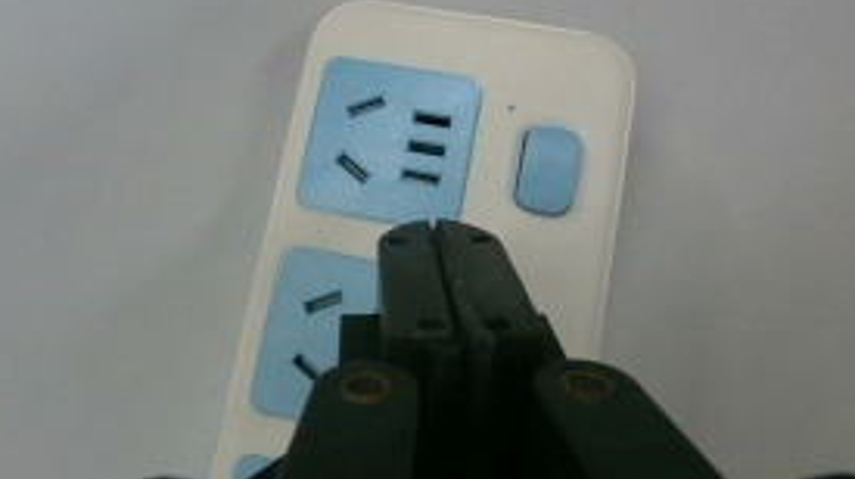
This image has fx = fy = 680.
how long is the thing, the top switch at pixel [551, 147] 18 millimeters, roughly.
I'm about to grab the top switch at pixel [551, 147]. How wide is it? Looks like 12 millimeters.
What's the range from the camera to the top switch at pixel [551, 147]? 139 millimeters or so.
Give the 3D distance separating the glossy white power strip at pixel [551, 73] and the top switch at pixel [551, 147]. My estimate is 17 millimeters.
